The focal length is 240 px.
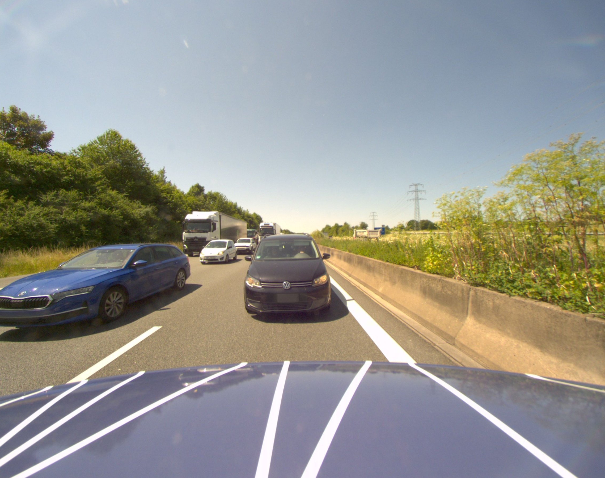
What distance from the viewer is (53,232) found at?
16.2 metres

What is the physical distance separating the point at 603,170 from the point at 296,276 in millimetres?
4025

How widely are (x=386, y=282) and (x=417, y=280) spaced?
1.52 m

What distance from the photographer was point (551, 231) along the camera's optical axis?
258 centimetres

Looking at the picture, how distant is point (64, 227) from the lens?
56.2 feet

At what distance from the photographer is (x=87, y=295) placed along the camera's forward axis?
12.9 feet

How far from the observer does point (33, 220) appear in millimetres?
15186

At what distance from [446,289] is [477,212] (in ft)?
4.40

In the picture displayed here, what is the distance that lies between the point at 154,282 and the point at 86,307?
1.86 m

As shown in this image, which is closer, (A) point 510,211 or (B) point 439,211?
(A) point 510,211

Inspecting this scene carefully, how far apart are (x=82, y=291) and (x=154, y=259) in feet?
7.02

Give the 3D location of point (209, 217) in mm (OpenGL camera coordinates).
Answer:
(-7945, 1813, -20006)

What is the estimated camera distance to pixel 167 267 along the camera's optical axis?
6384 millimetres

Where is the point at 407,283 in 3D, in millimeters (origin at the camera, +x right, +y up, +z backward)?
(2163, -916, -5193)

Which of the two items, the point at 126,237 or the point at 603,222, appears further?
the point at 126,237

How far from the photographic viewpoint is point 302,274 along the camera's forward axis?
15.5 feet

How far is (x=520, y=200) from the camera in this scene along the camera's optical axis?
299 cm

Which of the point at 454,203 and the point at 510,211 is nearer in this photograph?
the point at 510,211

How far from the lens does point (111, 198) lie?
23141 millimetres

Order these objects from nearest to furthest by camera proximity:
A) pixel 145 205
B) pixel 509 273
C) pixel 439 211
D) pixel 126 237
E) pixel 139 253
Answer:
pixel 509 273 → pixel 439 211 → pixel 139 253 → pixel 126 237 → pixel 145 205

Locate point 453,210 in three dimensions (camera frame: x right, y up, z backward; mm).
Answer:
(2433, 456, -4113)

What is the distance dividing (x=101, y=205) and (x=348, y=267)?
23.3m

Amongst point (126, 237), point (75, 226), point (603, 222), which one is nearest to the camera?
point (603, 222)
